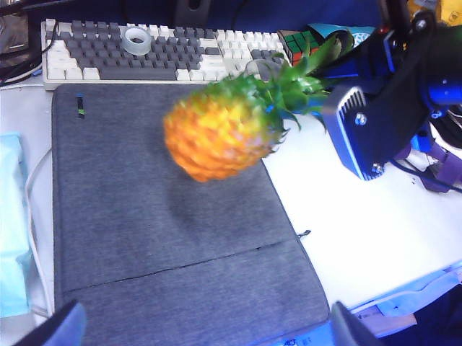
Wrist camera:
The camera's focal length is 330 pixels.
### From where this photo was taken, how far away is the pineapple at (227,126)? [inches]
12.0 inches.

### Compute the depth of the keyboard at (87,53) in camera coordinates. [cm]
51.6 centimetres.

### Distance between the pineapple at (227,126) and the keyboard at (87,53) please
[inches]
13.4 inches.

